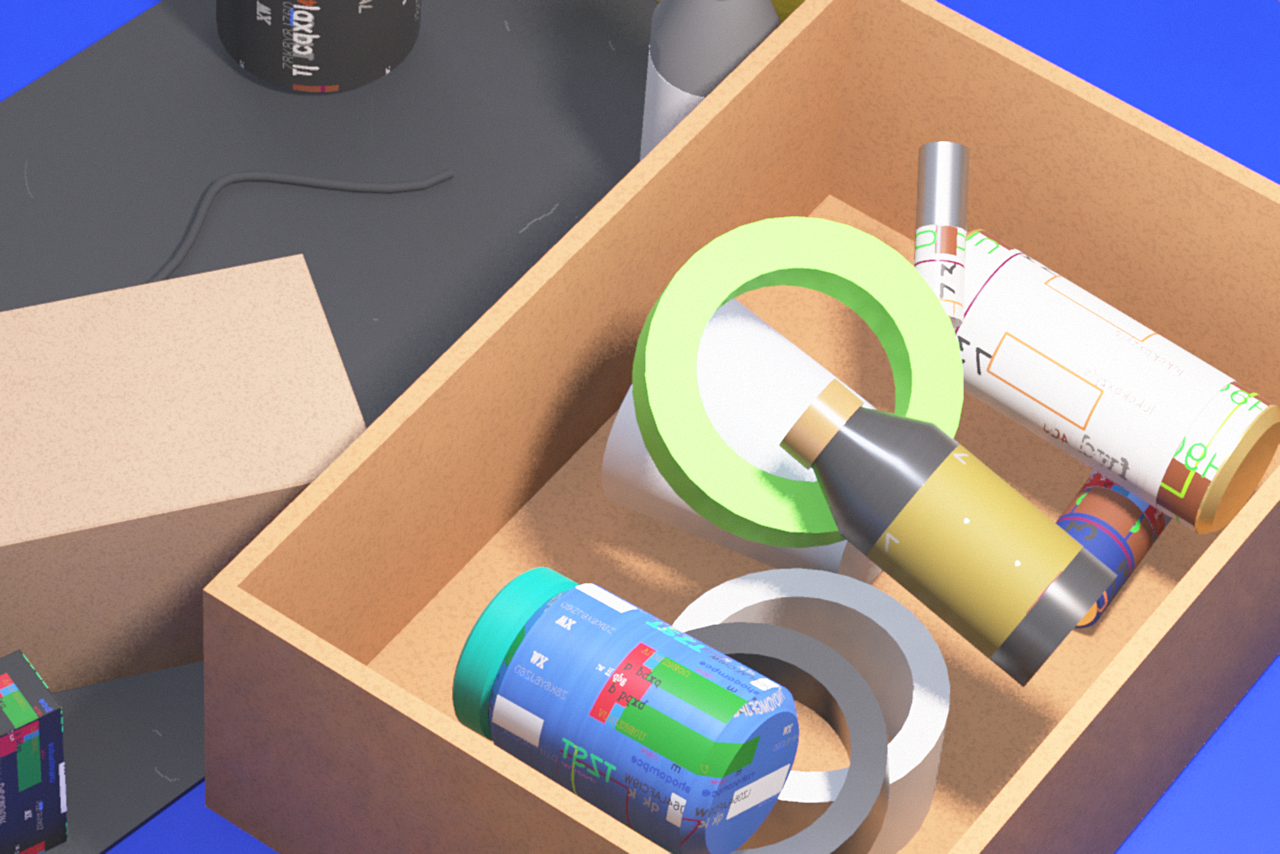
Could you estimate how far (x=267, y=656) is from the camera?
1.698 m

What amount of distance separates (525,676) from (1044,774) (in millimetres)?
170

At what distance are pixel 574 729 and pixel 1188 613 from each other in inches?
8.38

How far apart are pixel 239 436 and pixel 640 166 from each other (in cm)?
17.5

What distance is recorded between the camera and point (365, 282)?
1950mm

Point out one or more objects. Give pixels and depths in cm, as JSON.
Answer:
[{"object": "bottle", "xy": [948, 529], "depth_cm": 172.5}, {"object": "battery", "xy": [943, 222], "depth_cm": 183.3}]

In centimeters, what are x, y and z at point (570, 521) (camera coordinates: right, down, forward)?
(-2.5, 3.4, 187.6)

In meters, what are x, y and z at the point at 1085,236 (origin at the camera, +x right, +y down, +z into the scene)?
(0.165, -0.070, 1.913)

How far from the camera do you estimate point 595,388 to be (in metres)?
1.882

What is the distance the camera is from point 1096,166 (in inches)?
74.20

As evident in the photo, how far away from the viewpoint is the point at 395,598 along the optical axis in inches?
71.63

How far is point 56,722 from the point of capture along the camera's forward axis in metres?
1.721

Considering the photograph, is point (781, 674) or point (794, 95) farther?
point (794, 95)

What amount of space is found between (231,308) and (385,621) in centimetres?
12.3

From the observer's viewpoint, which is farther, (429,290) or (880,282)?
(429,290)

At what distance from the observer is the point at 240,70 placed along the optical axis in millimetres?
2018

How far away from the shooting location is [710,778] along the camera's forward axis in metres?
1.650
